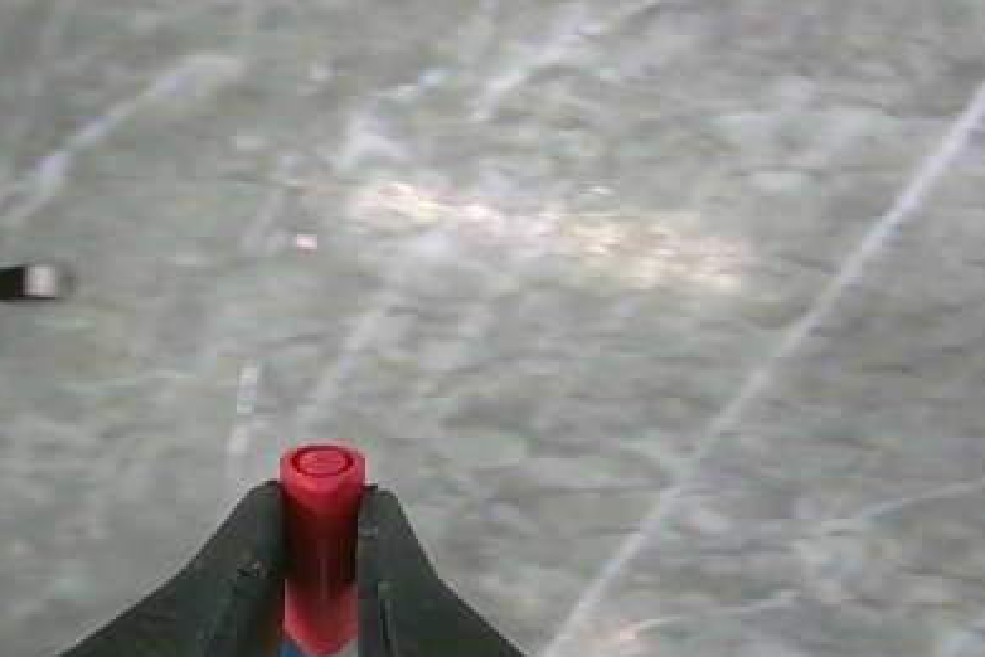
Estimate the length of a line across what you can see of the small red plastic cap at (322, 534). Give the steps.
True size ≈ 3.3 cm
Edge pixels: (322, 446), (322, 655)
Size in pixels = 655 - 446 = 209 px
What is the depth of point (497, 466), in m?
0.289
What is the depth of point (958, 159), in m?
0.235
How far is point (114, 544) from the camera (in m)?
0.361
